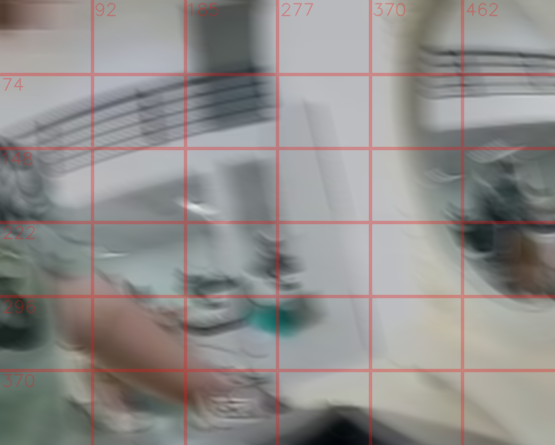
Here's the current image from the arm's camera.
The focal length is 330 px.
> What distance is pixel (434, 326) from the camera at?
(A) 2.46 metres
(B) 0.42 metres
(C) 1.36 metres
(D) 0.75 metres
(D) 0.75 metres
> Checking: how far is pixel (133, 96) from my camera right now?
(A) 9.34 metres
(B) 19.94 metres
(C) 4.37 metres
(C) 4.37 metres
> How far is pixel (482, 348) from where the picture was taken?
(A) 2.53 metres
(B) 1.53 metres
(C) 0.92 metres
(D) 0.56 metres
(D) 0.56 metres
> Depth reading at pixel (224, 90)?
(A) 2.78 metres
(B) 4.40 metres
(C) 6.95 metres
(B) 4.40 metres
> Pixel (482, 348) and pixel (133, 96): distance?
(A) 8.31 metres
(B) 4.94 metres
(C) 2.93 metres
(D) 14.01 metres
(B) 4.94 metres
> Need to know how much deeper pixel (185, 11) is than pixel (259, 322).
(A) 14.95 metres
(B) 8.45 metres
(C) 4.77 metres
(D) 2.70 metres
(D) 2.70 metres
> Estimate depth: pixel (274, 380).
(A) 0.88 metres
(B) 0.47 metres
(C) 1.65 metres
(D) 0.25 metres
(C) 1.65 metres
